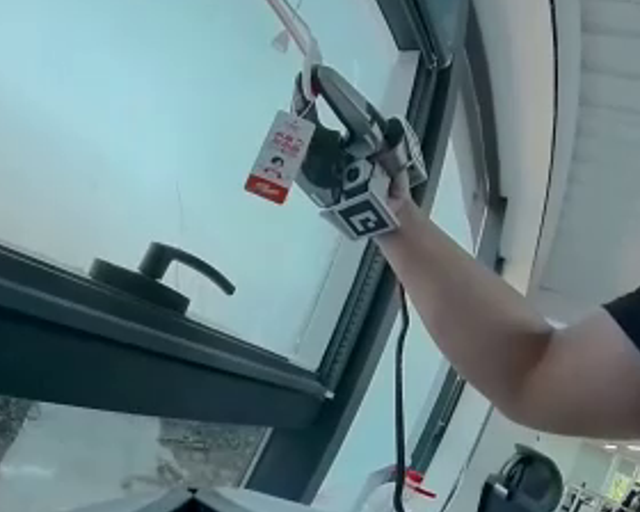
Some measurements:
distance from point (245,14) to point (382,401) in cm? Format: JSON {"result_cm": 115.6}
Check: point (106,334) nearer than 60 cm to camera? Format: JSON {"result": true}
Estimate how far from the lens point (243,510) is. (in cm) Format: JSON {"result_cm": 7.8}
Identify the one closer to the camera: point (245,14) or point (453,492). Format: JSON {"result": "point (245,14)"}
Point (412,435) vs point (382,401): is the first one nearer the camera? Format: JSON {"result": false}
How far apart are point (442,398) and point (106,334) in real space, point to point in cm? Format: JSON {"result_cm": 215.4}
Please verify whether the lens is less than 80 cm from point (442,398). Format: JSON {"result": false}
